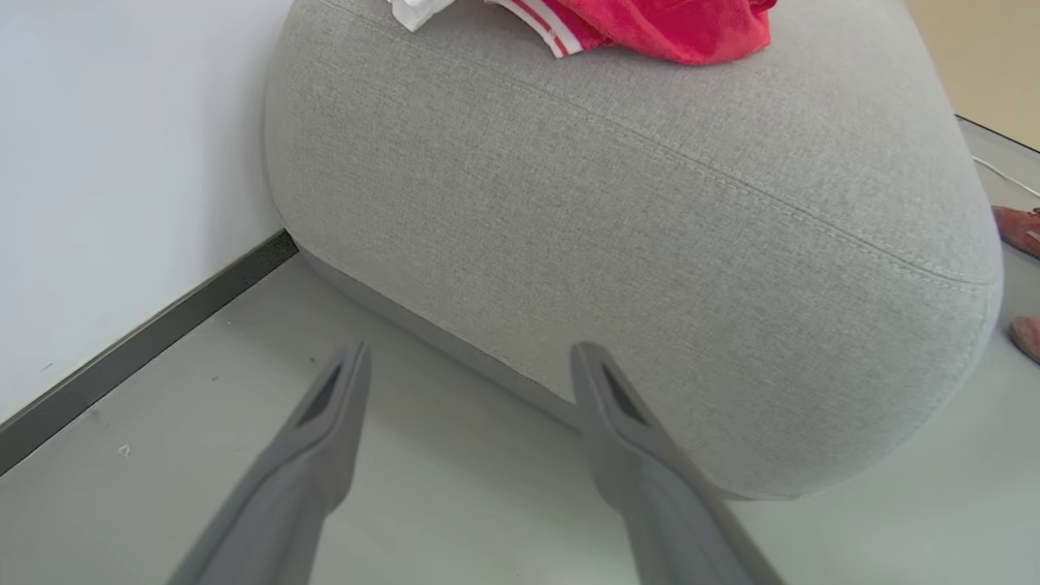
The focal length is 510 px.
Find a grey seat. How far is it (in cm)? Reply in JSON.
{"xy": [717, 218], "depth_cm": 29.0}
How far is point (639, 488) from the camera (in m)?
0.072
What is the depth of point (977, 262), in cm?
27.6
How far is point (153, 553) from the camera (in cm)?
37.0
